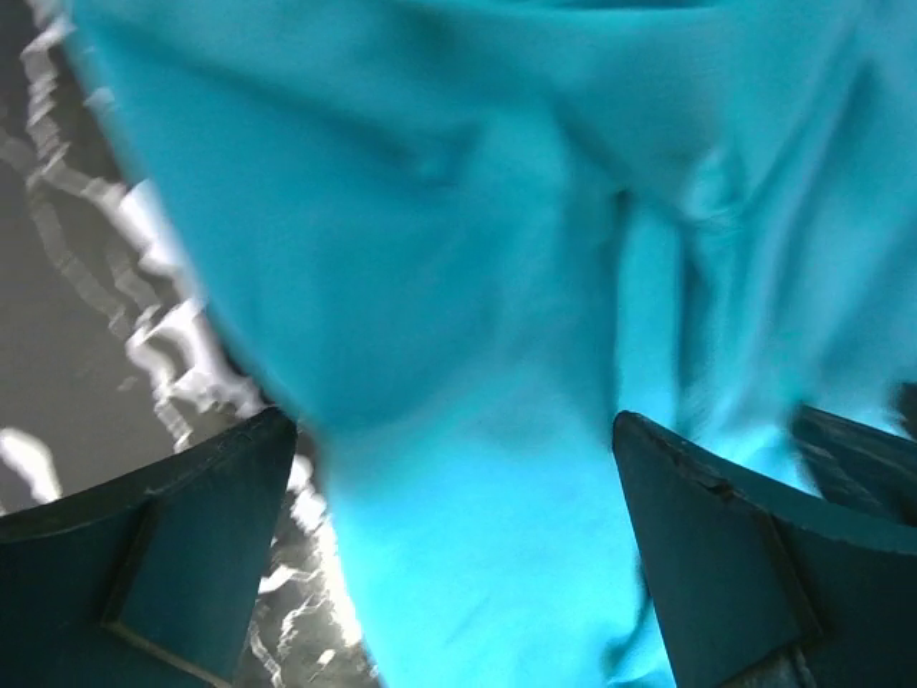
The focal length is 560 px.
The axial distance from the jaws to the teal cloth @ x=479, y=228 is 1.9 cm.
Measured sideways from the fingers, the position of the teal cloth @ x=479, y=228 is 0.6 cm to the right.
